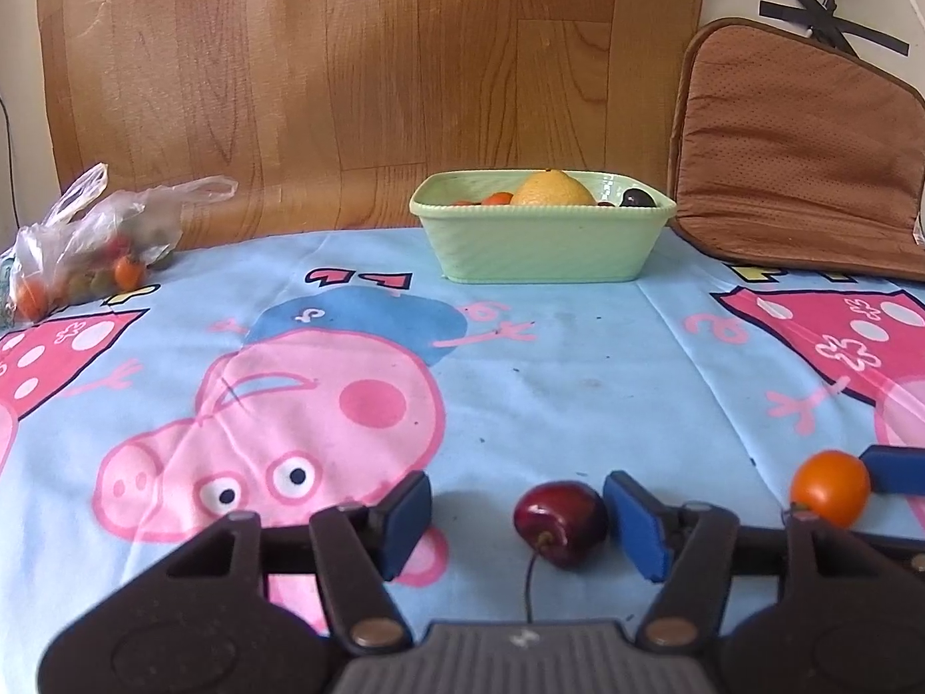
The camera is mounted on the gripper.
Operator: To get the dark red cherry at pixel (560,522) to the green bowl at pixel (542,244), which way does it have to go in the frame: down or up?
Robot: Up
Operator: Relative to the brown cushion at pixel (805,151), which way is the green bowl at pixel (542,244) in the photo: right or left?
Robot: Left
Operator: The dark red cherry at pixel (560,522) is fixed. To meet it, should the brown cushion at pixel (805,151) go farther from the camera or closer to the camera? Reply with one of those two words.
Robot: Closer
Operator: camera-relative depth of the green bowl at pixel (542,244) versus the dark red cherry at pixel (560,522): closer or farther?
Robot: Farther
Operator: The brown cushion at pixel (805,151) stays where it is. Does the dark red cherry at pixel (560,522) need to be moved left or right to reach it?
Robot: Right
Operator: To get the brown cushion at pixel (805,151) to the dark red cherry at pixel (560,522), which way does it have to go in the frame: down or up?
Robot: Down
